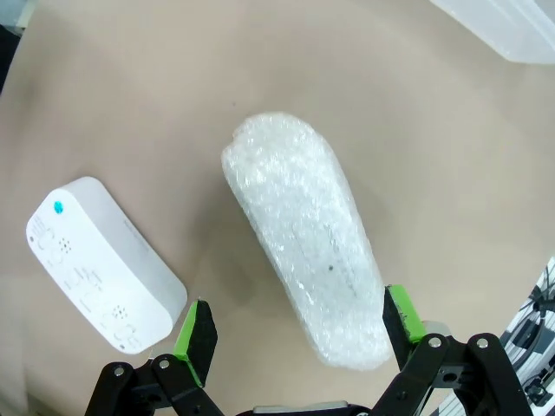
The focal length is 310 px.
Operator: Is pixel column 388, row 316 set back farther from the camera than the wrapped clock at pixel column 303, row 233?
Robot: nope
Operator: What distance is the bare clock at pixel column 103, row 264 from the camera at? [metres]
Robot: 0.197 metres
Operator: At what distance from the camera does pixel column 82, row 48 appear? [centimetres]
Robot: 19.8 centimetres
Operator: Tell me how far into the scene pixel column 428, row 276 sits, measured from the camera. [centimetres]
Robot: 25.8 centimetres
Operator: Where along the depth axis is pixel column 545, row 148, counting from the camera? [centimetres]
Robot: 22.7 centimetres
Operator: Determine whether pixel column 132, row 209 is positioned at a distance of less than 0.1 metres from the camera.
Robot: nope
